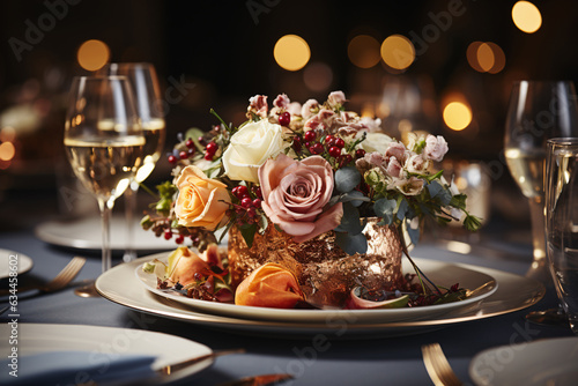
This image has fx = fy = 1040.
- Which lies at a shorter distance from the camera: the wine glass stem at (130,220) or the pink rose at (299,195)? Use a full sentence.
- Looking at the wine glass stem at (130,220) and the pink rose at (299,195), the camera sits closer to the pink rose.
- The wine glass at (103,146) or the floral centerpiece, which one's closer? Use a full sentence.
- Between the wine glass at (103,146) and the floral centerpiece, the nearer to the camera turns out to be the floral centerpiece.
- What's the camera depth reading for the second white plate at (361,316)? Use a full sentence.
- The depth of the second white plate at (361,316) is 660 mm.
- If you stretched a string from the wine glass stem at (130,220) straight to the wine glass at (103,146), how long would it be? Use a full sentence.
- A straight line from the wine glass stem at (130,220) to the wine glass at (103,146) would be 122 mm long.
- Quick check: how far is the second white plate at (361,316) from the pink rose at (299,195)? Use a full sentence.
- The second white plate at (361,316) and the pink rose at (299,195) are 94 mm apart.
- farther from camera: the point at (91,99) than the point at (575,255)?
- yes
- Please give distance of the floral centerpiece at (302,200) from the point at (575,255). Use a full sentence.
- The straight-line distance between the floral centerpiece at (302,200) and the point at (575,255) is 180 mm.
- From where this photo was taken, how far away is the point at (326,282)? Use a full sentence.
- The distance between the lens and the point at (326,282) is 726 mm.
